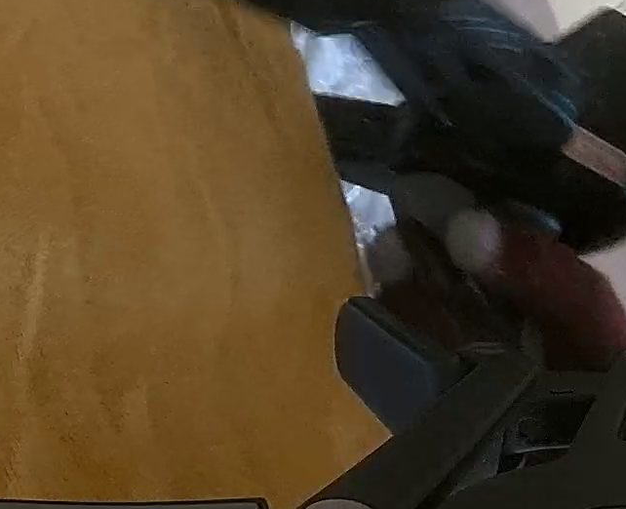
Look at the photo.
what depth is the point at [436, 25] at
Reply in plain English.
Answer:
That's 204 mm.
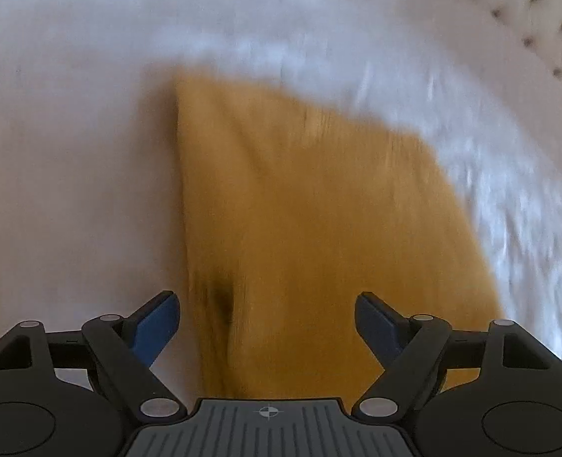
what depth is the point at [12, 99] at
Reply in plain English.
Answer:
That's 173 mm.
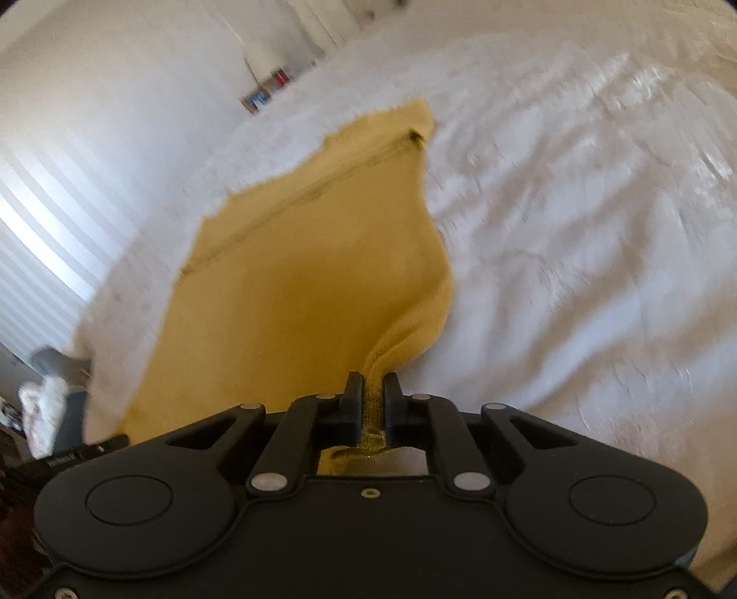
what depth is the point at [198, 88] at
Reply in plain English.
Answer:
That's 1373 mm.
